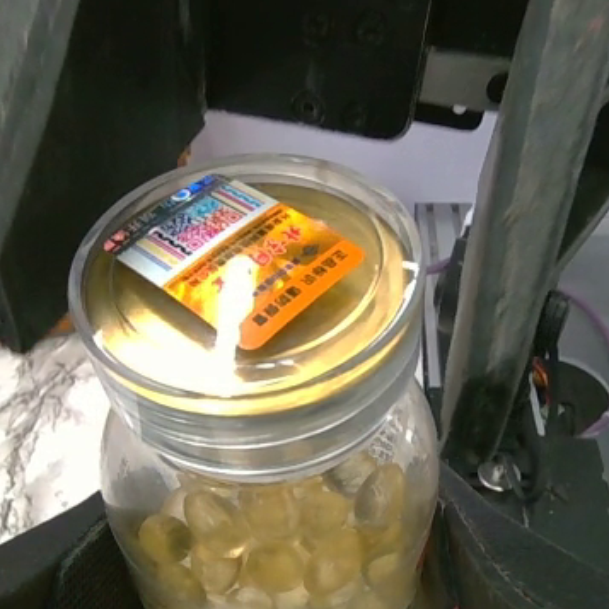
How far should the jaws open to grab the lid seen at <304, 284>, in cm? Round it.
I'd estimate 4 centimeters.
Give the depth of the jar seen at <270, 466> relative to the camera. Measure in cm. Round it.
The jar seen at <270, 466> sits about 7 centimeters away.
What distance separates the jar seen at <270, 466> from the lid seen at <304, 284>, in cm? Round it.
That's roughly 2 centimeters.
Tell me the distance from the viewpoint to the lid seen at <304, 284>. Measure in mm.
About 69 millimeters.
